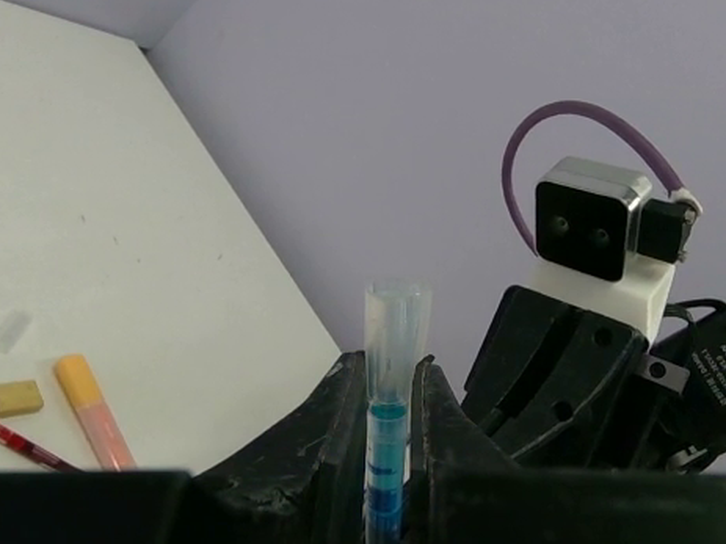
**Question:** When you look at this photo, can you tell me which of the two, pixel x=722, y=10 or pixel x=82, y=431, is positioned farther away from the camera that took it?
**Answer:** Pixel x=722, y=10 is the farther one.

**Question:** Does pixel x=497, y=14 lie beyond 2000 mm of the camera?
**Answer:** no

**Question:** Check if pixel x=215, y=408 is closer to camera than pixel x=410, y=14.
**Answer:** yes

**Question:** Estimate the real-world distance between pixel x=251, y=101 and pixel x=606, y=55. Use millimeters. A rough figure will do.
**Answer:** Just about 487 mm.

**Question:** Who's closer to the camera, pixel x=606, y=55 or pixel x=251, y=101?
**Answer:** Pixel x=606, y=55, by the look of it.

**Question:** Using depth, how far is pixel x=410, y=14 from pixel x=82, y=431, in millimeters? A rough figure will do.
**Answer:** About 627 mm.

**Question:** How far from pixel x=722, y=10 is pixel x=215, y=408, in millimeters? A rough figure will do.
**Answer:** That's roughly 695 mm.

